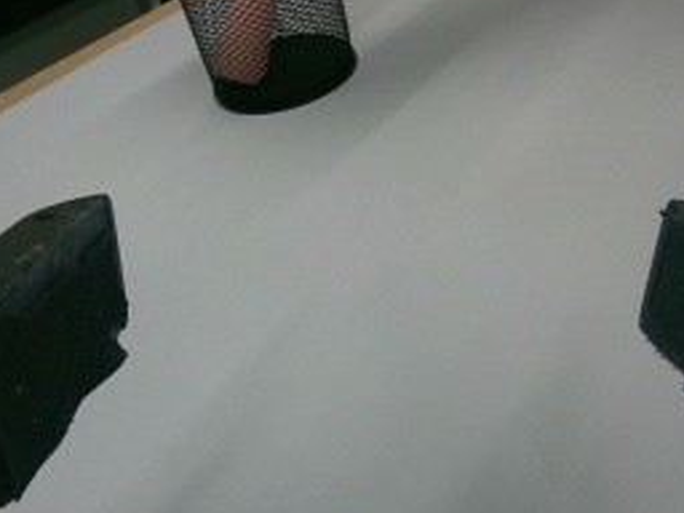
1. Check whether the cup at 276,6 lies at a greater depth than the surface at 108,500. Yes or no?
Yes.
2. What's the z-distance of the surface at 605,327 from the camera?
Approximately 16.9 cm.
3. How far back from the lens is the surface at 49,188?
Approximately 29.8 cm.
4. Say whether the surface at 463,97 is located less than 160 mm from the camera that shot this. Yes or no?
No.
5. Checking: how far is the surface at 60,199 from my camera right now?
Approximately 28.8 cm.
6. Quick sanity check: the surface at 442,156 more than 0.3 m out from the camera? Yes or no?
No.
